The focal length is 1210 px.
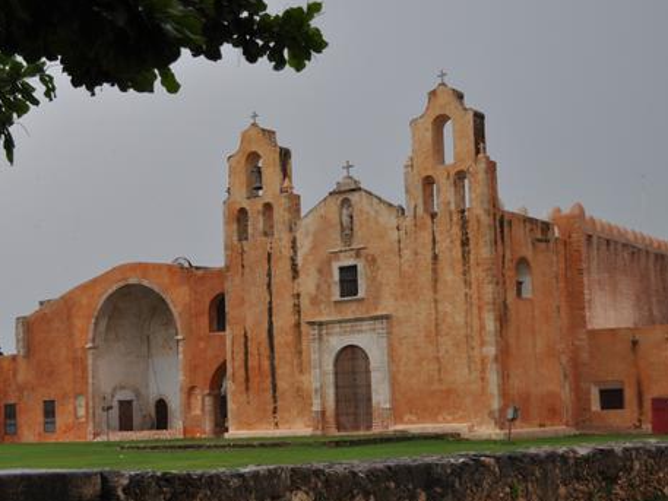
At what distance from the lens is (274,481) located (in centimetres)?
783

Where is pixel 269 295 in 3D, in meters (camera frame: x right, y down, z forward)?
(-1.89, 1.33, 35.34)

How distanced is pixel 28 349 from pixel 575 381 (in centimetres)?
1868

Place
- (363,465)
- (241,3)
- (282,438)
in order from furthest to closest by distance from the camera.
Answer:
(282,438) → (363,465) → (241,3)

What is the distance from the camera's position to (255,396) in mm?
35178

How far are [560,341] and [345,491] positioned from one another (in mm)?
26408

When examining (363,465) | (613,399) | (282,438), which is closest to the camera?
(363,465)

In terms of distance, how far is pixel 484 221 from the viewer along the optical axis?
3169cm

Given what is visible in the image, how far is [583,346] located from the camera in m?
34.8

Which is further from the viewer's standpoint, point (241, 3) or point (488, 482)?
point (488, 482)

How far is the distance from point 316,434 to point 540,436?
595cm

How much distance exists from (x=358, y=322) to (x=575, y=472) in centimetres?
2146

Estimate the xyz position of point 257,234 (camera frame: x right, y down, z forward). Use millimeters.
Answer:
(-2263, -478, 35846)

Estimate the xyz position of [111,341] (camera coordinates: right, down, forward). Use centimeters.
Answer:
(-767, 313, 4124)

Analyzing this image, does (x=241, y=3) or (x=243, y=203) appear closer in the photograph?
(x=241, y=3)

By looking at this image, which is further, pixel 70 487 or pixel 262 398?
pixel 262 398

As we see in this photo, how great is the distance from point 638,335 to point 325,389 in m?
8.87

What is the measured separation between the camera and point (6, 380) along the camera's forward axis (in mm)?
41503

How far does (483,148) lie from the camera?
32.5 m

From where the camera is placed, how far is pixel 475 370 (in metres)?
31.5

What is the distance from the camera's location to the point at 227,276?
118 feet

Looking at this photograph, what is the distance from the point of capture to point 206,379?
125ft

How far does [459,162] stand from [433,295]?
11.9 ft
